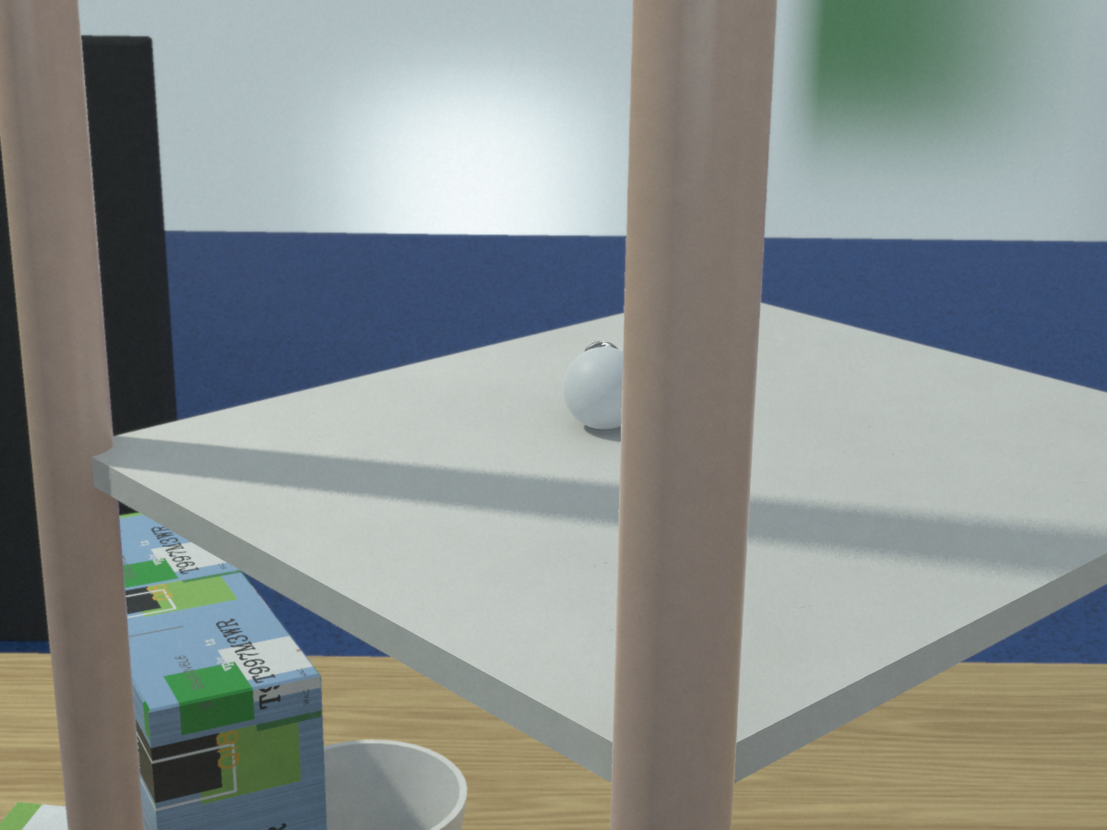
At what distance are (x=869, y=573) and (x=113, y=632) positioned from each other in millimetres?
204

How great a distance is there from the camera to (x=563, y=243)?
4.870 meters

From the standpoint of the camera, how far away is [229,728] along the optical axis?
0.538 metres

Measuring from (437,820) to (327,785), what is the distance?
52 mm

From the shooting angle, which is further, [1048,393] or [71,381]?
[1048,393]

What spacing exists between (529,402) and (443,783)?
0.986 ft

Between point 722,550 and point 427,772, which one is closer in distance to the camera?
point 722,550

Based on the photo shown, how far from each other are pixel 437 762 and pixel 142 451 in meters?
0.329

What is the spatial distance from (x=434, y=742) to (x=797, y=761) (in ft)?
0.666

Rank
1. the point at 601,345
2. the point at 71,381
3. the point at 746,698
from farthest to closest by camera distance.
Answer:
1. the point at 601,345
2. the point at 71,381
3. the point at 746,698

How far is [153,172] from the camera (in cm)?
219.4

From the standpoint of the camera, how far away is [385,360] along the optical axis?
146.70 inches

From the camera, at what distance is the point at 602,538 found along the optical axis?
0.373 metres

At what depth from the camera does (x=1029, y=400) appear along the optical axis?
18.55 inches

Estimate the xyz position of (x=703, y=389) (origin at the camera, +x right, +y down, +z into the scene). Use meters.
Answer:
(0.022, -0.004, 0.244)

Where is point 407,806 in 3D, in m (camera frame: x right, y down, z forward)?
(-0.065, 0.174, 0.728)

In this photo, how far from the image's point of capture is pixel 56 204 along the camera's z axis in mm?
395

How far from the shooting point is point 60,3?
0.383 metres

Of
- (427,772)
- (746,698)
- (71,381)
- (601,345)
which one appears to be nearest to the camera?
(746,698)

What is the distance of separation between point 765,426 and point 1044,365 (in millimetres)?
3472

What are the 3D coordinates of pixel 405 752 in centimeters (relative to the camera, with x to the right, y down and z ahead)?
(-6.5, 14.9, 72.4)

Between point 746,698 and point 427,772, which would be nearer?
point 746,698

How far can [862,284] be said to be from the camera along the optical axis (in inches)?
174.83
